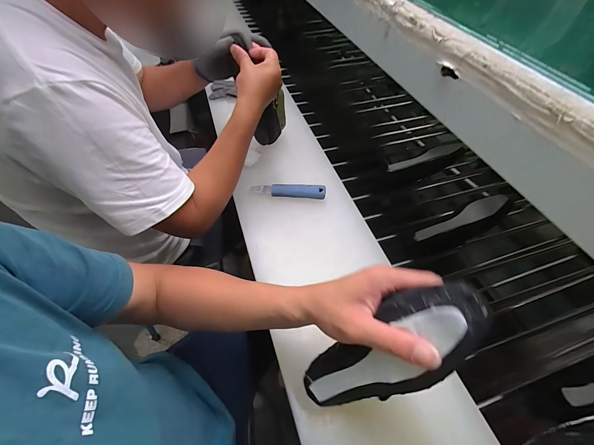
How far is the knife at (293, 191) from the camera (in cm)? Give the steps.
Edges: (251, 188), (325, 192)
Real span across the view ≈ 16.0 cm
Apparent span = √((325 - 251)² + (192 - 188)²) = 74 px
Focal length ≈ 280 px
Depth = focal length · real span / apparent span = 280 · 16.0 / 74 = 60.5 cm
